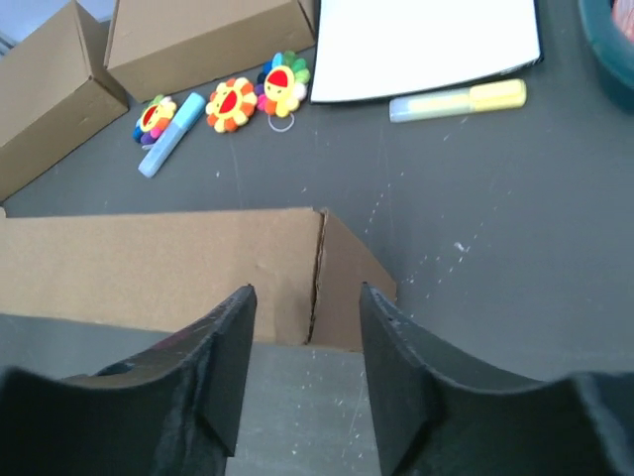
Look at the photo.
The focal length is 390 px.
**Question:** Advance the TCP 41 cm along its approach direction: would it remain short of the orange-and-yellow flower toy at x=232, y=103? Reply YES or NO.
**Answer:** NO

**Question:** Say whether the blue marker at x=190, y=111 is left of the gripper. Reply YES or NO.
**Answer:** YES

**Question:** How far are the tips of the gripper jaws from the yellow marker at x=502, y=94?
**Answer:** It's 28.6 cm.

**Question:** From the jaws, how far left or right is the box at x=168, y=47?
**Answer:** 16.6 cm left.

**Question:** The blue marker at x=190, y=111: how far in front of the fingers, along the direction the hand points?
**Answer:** About 33.9 cm, forward only.

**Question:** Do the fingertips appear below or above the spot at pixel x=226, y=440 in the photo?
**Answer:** The fingertips appear above the spot at pixel x=226, y=440 in the photo.

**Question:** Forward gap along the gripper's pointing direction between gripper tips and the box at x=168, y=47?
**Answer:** Still 37.8 cm.

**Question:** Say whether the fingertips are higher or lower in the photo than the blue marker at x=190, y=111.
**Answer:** The fingertips are lower in the photo.

